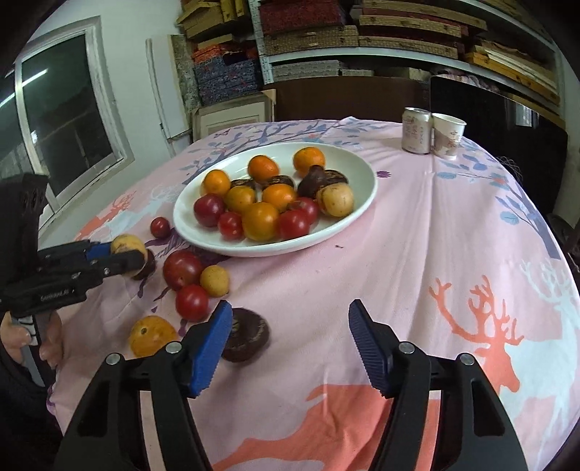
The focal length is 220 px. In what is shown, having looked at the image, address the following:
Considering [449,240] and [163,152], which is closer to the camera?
[449,240]

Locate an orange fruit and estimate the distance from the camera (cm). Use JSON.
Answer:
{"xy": [152, 335], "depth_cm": 12.9}

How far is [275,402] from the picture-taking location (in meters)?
0.12

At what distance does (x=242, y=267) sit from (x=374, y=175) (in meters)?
0.18

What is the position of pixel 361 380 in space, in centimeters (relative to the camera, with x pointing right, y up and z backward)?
(4.4, -8.4, -11.8)

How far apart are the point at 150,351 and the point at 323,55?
4.554 feet

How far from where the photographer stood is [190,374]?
61 mm

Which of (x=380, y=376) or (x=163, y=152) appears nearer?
(x=380, y=376)

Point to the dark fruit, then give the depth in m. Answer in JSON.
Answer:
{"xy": [247, 341], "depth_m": 0.134}

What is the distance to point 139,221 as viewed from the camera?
0.32 meters

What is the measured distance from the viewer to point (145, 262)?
171 mm

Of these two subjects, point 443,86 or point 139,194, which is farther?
point 443,86

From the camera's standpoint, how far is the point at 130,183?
3.584 ft

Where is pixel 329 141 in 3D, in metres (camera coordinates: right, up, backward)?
(0.084, 0.232, -0.448)

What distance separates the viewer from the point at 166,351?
6.7 cm

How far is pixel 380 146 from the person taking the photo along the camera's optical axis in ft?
1.32

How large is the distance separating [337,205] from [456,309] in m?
0.15

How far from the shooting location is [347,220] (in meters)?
0.19

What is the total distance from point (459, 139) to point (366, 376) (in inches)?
17.37
